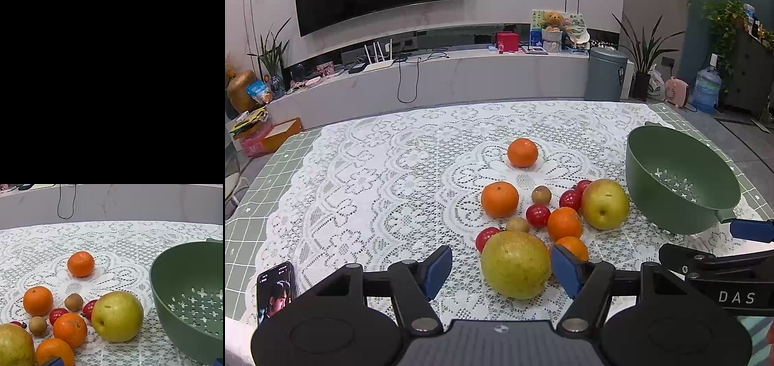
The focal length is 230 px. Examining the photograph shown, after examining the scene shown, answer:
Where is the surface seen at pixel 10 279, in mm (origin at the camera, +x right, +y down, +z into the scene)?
(-206, 4, 436)

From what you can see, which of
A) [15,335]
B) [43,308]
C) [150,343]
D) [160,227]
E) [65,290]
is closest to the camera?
[15,335]

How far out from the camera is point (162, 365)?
0.827 ft

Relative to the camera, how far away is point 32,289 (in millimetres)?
334

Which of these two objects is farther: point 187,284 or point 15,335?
point 187,284

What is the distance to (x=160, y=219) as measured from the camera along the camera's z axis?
1643 mm

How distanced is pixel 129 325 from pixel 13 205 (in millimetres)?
1753

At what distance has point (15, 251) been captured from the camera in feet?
1.754

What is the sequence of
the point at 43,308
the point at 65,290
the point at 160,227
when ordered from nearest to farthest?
the point at 43,308, the point at 65,290, the point at 160,227

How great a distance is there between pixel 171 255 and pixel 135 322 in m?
0.112

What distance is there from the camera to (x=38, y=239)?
57.6 cm

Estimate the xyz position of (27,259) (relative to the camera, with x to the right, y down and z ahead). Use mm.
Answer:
(-189, -38, 495)

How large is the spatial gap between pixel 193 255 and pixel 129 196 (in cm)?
135.4

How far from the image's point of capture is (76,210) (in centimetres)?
167.0

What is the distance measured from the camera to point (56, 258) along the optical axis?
483mm

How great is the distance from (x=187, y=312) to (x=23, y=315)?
254mm

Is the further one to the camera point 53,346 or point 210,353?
point 53,346

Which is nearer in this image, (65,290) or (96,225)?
(65,290)

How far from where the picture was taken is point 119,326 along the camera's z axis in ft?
0.846

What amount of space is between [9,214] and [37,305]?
167.8cm

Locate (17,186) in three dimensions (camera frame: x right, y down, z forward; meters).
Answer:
(-0.839, -0.798, 1.814)

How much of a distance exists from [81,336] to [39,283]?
181mm

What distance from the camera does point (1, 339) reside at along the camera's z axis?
22.8cm
